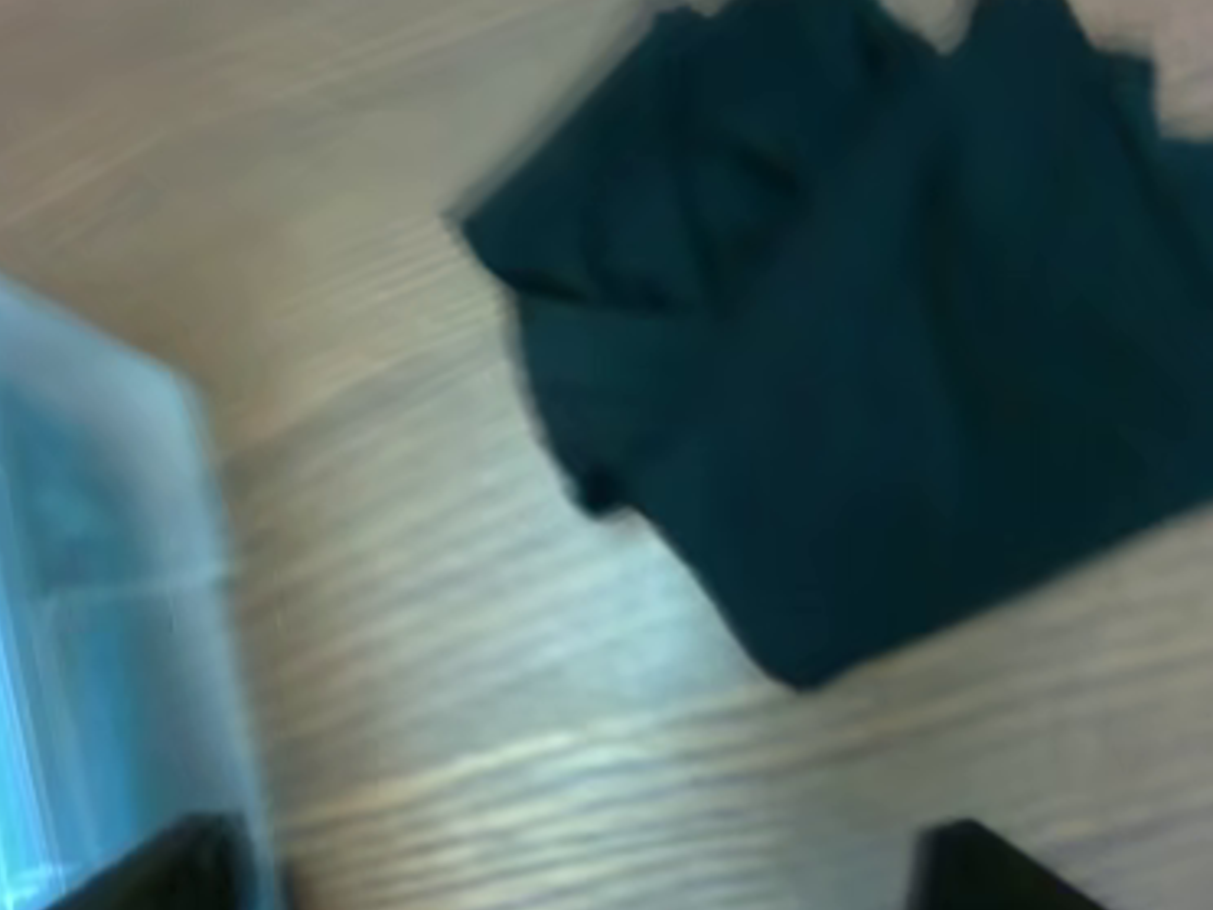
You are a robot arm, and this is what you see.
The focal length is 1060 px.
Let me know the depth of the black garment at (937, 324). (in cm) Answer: 29.2
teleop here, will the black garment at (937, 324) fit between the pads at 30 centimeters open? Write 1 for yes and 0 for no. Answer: 1
